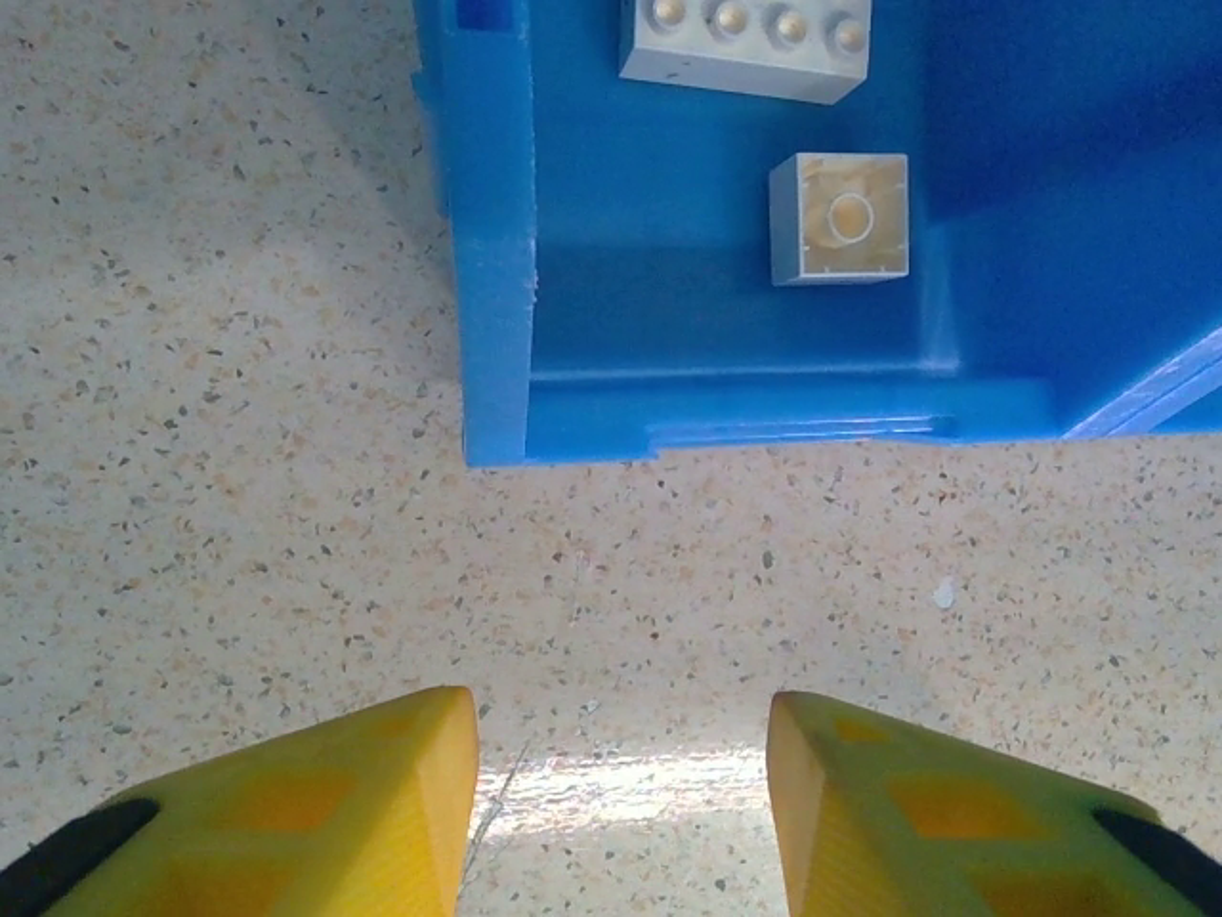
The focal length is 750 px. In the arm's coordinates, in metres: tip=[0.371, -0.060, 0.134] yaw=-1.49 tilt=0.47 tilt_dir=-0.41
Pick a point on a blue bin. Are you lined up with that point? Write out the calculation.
Blue bin: at (631, 333)
Going straight down, the gripper lands at: (524, 552)
Offset right in the image ≈ 0.029 m
Offset up in the image ≈ 0.062 m
Image right, in the arm's axes = (cos(yaw), sin(yaw)) = (cos(-1.49), sin(-1.49)) = (0.081, -0.997)
Image up, in the arm's axes = (-sin(yaw), cos(yaw)) = (0.997, 0.081)
Move = offset right × image right + offset up × image up = 0.029 × (0.081, -0.997) + 0.062 × (0.997, 0.081) = (0.064, -0.024) m
Target = tip + move = (0.371, -0.060) + (0.064, -0.024) = (0.435, -0.084) m
Distance to move = √(0.064² + (-0.024)²) = 0.068 m
Lined up (within 0.02 m)? 0.068 ≥ 0.02, so no
